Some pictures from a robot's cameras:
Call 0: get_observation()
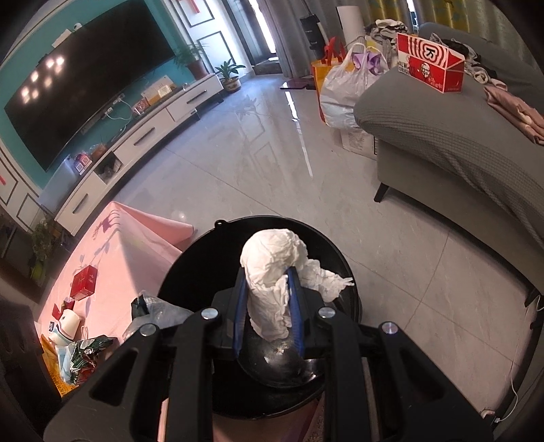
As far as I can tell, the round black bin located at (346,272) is 175mm from the camera.
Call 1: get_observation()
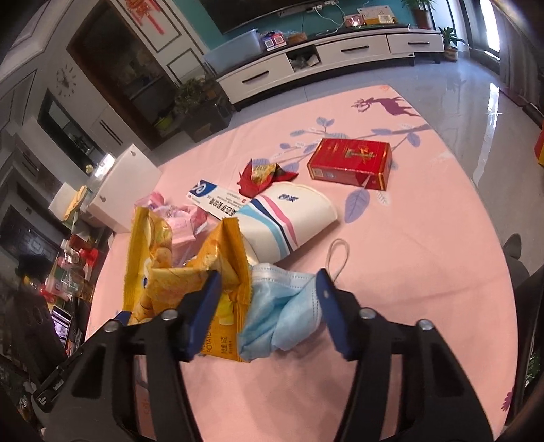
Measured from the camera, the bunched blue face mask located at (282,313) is 127mm away.
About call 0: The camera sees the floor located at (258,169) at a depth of 1021mm.
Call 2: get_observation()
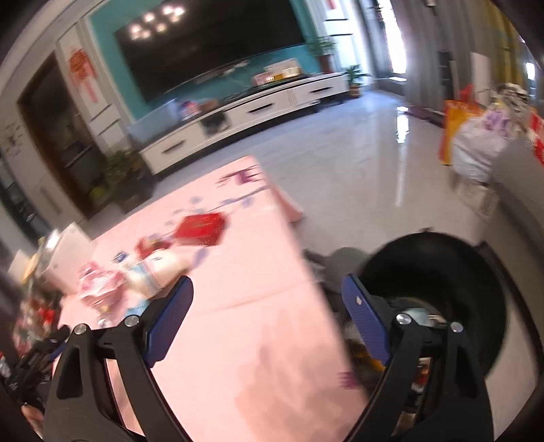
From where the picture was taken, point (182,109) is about 1573mm away.
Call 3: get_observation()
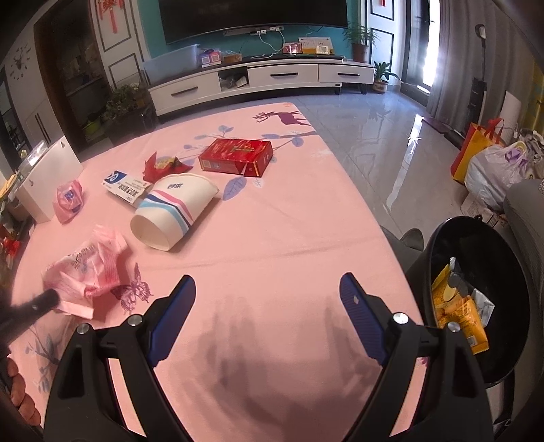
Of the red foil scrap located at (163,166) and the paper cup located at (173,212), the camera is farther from the red foil scrap.
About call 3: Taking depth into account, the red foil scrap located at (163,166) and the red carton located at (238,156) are 107mm apart.
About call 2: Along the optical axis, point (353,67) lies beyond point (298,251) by 1481mm.
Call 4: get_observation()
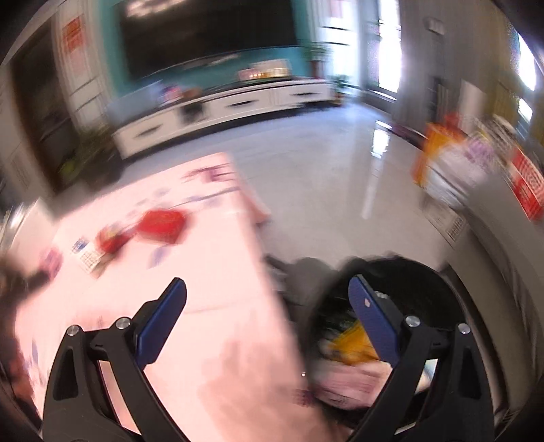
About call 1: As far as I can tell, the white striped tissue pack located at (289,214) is 182mm from the camera.
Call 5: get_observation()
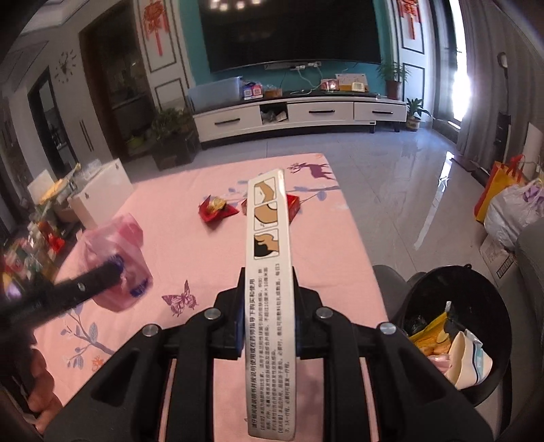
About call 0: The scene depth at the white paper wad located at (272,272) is 111mm.
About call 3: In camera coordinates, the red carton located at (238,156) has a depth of 269mm.
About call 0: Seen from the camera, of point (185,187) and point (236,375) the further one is point (185,187).
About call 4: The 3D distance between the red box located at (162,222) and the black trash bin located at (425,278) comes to 418mm.
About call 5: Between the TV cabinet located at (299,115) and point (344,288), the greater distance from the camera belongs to the TV cabinet located at (299,115).
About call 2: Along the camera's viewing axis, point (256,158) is 1465mm out.
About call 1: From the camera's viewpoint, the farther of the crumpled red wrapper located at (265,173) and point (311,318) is the crumpled red wrapper located at (265,173).
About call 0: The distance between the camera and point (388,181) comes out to 577mm.
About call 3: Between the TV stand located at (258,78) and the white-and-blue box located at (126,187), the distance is 1685mm.
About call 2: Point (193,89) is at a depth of 1641mm.
